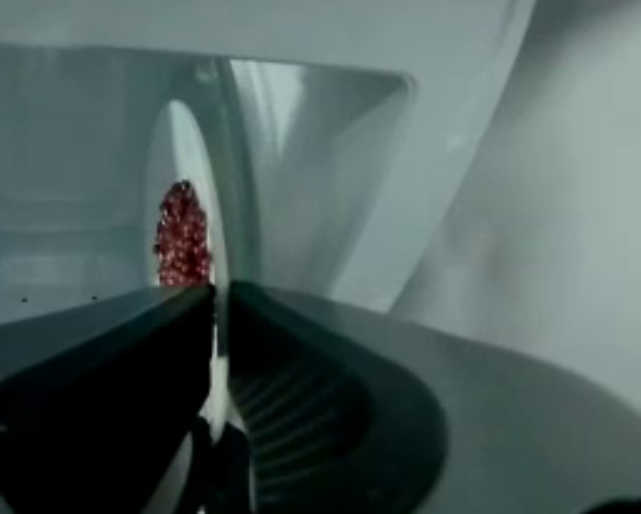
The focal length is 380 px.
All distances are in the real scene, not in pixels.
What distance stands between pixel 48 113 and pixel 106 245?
15.2cm

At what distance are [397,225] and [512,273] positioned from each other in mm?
36

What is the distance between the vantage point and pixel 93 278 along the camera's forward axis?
0.333m

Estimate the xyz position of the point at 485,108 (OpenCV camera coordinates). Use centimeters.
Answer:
(3.7, -2.9, 7.7)

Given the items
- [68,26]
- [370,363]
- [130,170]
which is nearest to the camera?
[68,26]

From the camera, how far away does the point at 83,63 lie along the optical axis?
8.58 inches

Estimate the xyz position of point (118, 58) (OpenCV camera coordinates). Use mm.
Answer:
(-152, -142, 228)

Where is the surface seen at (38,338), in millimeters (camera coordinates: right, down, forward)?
(-53, 20, 66)

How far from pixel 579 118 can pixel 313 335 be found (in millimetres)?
77

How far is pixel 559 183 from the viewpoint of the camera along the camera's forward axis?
88 mm

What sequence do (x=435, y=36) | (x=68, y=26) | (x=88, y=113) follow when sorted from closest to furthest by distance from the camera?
(x=68, y=26) < (x=435, y=36) < (x=88, y=113)

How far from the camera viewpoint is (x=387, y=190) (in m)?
0.080

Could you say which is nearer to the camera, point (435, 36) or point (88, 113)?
point (435, 36)

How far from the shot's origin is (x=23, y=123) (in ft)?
0.754

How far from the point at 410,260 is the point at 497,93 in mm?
48

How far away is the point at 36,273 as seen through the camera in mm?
306

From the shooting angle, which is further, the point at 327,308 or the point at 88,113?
the point at 88,113

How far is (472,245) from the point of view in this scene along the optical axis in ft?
0.364

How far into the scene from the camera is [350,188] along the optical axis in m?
0.086

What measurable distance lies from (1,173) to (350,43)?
346 millimetres

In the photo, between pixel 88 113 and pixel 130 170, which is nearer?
pixel 88 113

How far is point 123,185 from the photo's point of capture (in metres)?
0.320

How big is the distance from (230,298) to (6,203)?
31.2 cm
